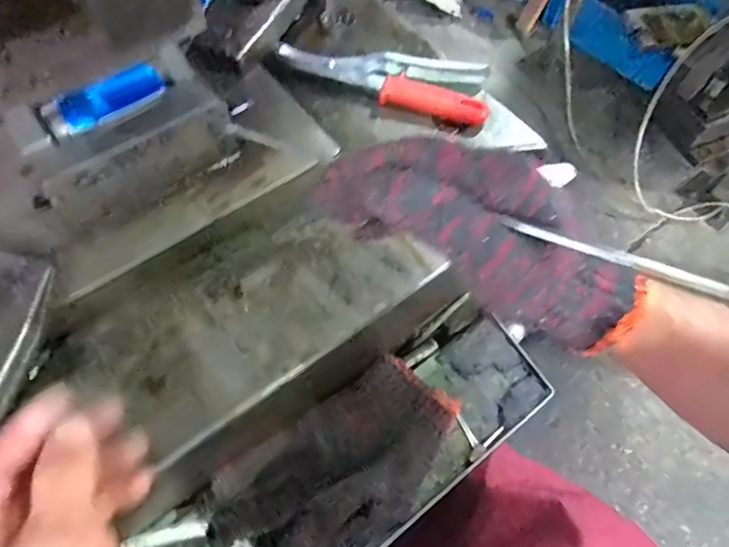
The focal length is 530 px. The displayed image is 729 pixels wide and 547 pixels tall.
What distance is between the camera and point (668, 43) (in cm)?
151.0

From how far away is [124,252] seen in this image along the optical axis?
1.164 feet

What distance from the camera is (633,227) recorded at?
1.442 meters

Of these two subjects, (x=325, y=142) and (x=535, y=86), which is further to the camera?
(x=535, y=86)

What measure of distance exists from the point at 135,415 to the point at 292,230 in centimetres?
16.1

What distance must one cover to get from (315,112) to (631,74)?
156.1 cm

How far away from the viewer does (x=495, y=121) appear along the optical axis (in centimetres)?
45.3

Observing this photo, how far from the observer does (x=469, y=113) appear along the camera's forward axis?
442 millimetres

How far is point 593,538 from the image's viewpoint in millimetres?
479

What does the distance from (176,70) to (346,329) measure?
20.7 cm

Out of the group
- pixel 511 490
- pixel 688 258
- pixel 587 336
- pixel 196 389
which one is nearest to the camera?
pixel 587 336

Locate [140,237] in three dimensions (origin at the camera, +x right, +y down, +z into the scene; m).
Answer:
(-0.152, -0.024, 0.360)

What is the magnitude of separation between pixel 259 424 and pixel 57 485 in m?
0.206

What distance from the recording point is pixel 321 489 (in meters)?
0.424

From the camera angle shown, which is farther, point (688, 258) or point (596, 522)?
point (688, 258)

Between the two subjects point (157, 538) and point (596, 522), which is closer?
point (157, 538)

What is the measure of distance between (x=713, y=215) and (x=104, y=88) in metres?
1.539

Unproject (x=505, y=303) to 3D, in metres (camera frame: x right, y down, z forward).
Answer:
(0.066, 0.014, 0.250)

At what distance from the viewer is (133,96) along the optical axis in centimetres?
34.3

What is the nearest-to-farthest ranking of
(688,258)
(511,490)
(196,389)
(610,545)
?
(196,389) < (610,545) < (511,490) < (688,258)

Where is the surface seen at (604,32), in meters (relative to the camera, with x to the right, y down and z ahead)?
(0.734, -0.734, 1.619)

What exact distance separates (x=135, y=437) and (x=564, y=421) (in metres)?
1.073

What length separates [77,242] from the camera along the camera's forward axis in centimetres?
34.3
